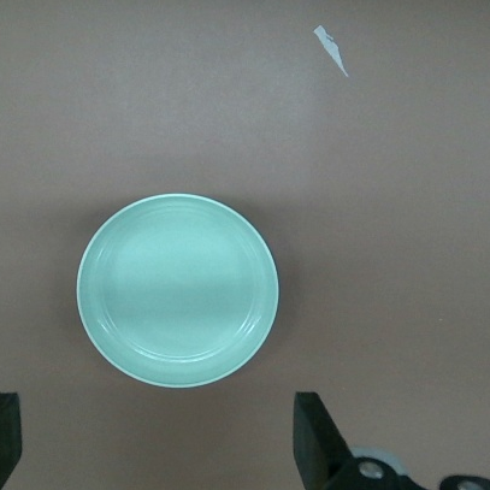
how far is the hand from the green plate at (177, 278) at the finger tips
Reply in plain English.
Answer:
About 314 mm from the green plate at (177, 278).
